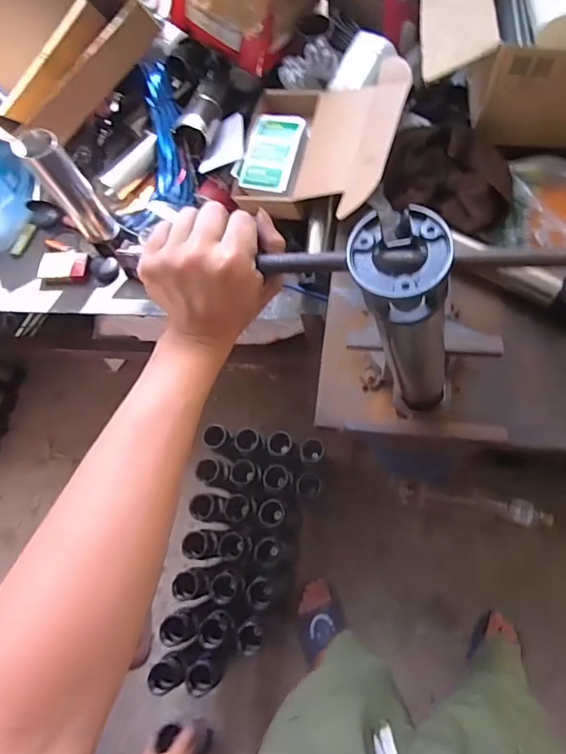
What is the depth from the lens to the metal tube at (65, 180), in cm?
89.1
